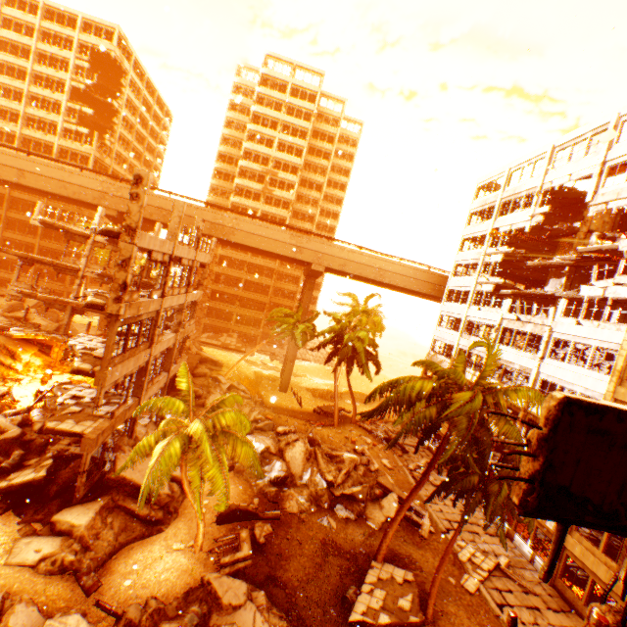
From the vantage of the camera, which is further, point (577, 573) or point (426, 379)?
point (577, 573)

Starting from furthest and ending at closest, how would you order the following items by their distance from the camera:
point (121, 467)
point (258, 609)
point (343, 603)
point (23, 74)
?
point (23, 74), point (343, 603), point (258, 609), point (121, 467)

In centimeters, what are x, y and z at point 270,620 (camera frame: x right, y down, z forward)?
(-167, 1204, 1229)

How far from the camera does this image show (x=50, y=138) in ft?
150

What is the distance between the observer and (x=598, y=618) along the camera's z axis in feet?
6.50

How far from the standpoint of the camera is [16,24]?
45844mm

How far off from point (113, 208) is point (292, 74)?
3713 cm

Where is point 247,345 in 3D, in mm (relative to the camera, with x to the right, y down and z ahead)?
(-11654, 5611, 55250)

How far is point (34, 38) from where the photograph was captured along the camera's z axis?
1737 inches

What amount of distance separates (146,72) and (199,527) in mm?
70368

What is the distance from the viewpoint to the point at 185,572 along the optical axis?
1341cm

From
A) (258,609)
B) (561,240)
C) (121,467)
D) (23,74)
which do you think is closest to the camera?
(121,467)

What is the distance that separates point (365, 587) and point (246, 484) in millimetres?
8509

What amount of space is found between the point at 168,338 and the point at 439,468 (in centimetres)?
1798

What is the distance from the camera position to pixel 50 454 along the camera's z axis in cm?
1568

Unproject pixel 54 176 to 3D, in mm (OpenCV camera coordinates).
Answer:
(-27380, -14440, 33125)

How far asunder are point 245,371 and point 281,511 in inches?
980

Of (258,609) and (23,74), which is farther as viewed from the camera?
(23,74)

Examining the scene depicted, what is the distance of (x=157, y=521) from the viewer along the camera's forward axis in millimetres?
15141

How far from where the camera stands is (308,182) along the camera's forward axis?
58406 millimetres

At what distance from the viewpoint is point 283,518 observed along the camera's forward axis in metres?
17.9

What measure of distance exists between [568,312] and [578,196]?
1013 centimetres

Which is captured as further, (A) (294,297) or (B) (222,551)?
(A) (294,297)
